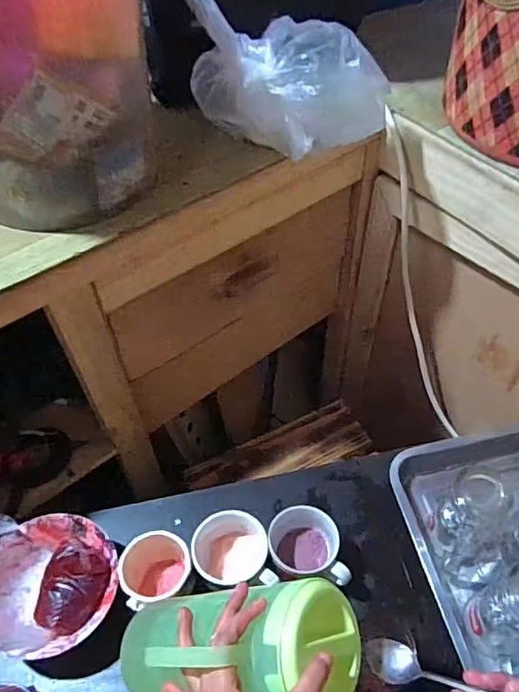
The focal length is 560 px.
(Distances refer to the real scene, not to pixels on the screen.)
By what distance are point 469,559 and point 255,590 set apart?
1.137 feet

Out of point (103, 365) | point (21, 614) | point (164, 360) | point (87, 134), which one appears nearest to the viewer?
point (87, 134)

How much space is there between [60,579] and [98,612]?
0.188ft

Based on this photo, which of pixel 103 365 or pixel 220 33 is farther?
pixel 103 365

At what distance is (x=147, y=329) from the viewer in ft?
2.475

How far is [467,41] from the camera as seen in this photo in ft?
2.182

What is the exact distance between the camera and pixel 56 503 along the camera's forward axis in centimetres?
93.4

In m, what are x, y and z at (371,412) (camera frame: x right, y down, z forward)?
(0.231, 0.140, 1.123)

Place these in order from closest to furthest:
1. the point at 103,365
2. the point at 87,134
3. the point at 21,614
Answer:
the point at 87,134 < the point at 21,614 < the point at 103,365

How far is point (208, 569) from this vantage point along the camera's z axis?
0.648m

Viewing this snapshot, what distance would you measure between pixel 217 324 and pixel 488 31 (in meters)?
0.507

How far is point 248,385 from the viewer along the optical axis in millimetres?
1048

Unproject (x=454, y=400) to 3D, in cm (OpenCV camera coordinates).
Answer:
(34.9, 9.8, 96.4)

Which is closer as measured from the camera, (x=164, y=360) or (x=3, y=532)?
(x=3, y=532)

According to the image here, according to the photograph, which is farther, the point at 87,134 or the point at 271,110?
the point at 271,110

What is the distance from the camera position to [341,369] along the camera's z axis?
44.23 inches

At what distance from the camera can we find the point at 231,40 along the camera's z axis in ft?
2.041

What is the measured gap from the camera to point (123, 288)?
0.663 metres

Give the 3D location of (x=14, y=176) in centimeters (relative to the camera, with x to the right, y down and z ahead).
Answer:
(-23.2, -15.9, 57.2)

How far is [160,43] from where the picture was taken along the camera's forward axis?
73.2 centimetres

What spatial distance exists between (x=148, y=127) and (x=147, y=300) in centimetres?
19.5

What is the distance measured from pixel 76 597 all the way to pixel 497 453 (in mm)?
572

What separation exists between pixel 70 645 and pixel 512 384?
703 millimetres
